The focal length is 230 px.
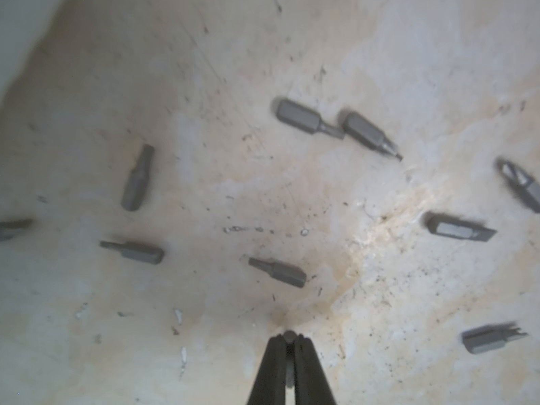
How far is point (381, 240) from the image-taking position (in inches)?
3.49

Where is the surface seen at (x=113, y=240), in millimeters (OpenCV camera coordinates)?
(-64, 15, 96)

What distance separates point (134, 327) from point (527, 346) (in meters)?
0.182

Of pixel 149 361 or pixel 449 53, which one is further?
pixel 149 361

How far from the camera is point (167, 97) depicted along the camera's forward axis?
0.081 m

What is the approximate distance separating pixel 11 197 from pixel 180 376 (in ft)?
0.335

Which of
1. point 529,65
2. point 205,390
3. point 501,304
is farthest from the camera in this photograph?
point 205,390

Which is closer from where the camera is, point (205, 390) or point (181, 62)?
point (181, 62)

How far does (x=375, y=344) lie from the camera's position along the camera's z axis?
101 mm

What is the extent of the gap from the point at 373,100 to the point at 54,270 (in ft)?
0.471

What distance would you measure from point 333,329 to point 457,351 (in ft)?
0.196

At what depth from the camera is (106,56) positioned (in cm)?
7.9

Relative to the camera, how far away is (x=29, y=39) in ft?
0.256

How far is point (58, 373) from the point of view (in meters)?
0.118

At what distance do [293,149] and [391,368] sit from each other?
4.20 inches

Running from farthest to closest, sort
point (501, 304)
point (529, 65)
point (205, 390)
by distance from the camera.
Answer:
point (205, 390) → point (501, 304) → point (529, 65)

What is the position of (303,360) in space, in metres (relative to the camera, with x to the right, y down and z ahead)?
(0.012, 0.050, 0.075)

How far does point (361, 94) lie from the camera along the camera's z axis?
0.077 meters

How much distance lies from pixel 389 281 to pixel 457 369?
6.0 cm

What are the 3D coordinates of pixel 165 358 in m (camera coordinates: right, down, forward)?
(-0.050, 0.071, 0.110)

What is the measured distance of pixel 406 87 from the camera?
0.075 meters

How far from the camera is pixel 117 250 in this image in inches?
3.68
